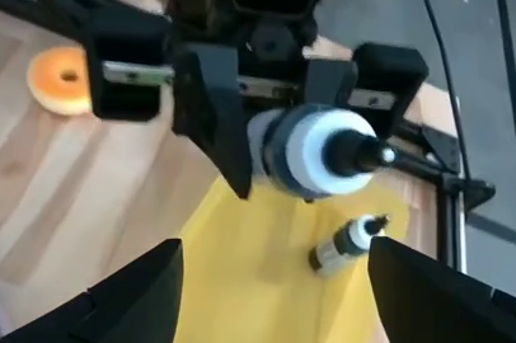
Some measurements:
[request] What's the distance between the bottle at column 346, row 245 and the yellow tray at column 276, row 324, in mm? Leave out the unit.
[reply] 104
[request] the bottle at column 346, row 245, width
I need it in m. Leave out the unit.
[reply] 0.030
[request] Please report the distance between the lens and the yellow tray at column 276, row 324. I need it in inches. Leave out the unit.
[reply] 15.9
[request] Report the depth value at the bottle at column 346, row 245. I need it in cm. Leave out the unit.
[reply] 38.1
